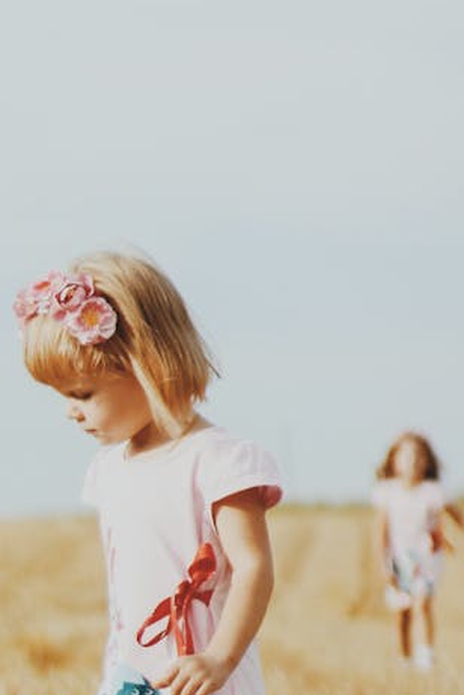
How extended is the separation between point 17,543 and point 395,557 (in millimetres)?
11467

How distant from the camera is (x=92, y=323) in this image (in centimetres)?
365

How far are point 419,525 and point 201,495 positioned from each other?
30.5 ft

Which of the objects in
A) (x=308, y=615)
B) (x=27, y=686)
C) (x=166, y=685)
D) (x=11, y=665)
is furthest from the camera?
(x=308, y=615)

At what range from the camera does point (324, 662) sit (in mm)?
11658

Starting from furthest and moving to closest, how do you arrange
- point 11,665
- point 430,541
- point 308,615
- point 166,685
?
point 308,615 > point 430,541 > point 11,665 > point 166,685

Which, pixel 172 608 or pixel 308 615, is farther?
pixel 308 615

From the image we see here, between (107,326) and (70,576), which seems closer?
(107,326)

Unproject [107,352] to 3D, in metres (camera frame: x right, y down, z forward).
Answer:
(-0.29, 0.01, 3.71)

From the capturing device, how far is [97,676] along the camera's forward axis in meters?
8.36

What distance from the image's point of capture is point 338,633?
16.6 m

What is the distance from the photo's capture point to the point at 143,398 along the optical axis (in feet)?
12.4

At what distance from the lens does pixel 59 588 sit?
16.9m

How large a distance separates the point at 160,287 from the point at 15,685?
14.7 ft

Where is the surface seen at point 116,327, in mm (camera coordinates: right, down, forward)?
(-266, -45, 3714)

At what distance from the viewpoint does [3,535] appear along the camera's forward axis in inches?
988

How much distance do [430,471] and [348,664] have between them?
2020mm

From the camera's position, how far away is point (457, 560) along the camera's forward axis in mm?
25146

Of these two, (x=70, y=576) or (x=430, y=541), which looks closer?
(x=430, y=541)

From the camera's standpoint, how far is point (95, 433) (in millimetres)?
3787

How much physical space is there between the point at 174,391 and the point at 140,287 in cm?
26

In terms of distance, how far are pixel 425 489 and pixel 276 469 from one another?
944 cm

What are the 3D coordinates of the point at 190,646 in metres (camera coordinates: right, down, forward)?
(-0.09, 0.66, 3.58)
